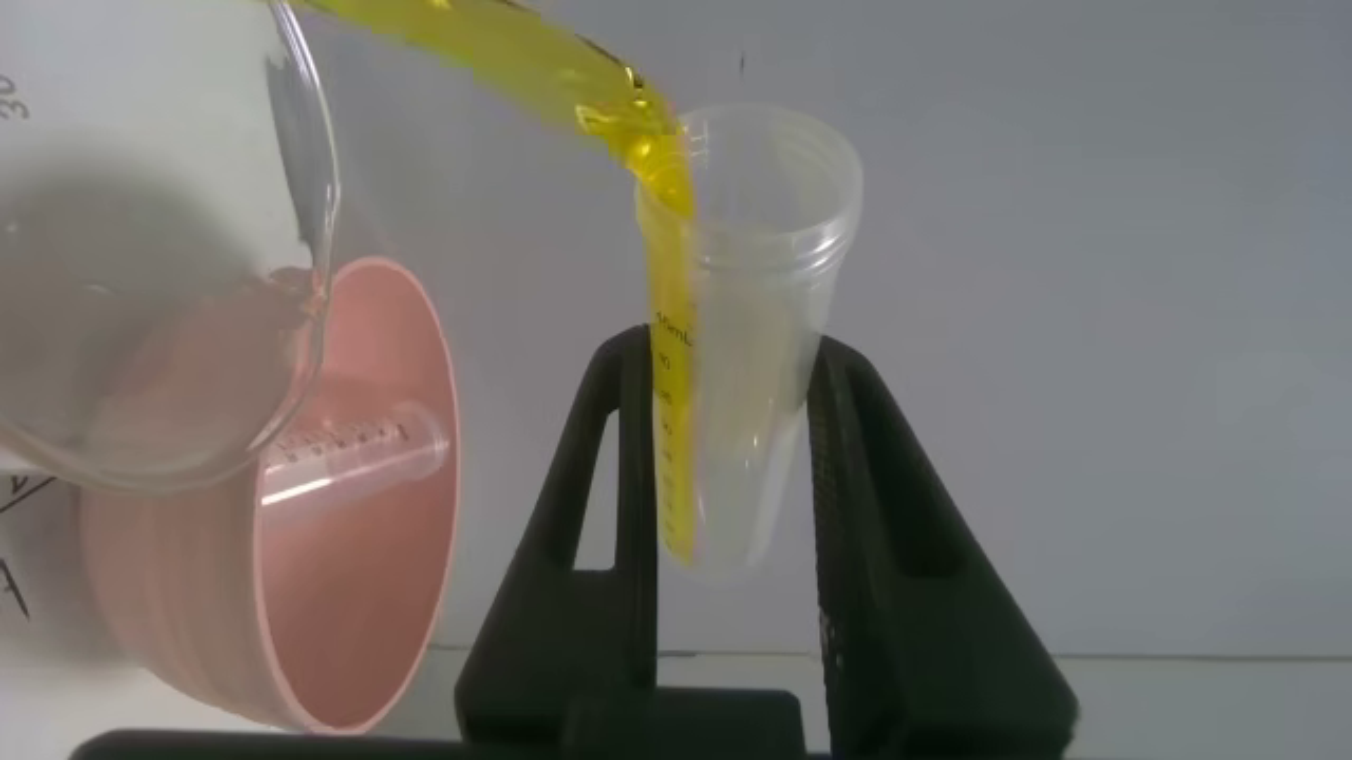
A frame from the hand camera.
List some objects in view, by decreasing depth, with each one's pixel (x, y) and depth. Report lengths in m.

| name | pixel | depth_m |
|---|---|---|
| pink bowl | [317, 619] | 0.246 |
| clear glass beaker | [170, 180] | 0.221 |

